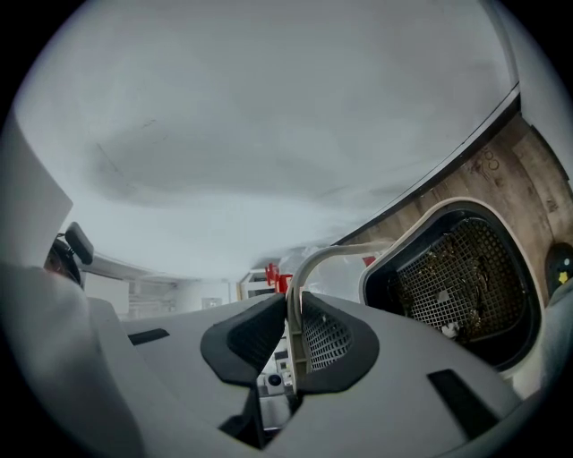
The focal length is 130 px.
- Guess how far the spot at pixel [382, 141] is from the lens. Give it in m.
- roughly 0.180 m
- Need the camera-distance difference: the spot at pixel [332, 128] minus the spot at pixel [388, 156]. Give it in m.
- roughly -0.050 m
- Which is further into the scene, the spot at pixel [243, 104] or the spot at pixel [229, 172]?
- the spot at pixel [229, 172]
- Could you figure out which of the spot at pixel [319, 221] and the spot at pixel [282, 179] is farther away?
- the spot at pixel [319, 221]
